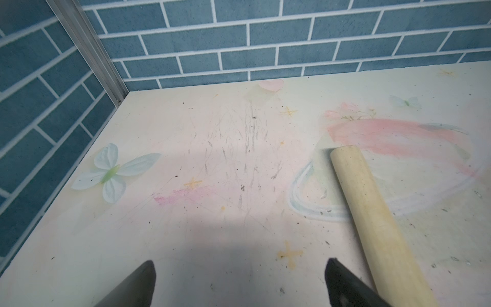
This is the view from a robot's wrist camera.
How far is the handle located at x=372, y=212 displaced sideways from the gripper fingers? About 123 mm to the right, I think.
Would a 100 mm advance of the TCP along its approach vector fall short of the handle located at x=372, y=212? Answer yes or no. no
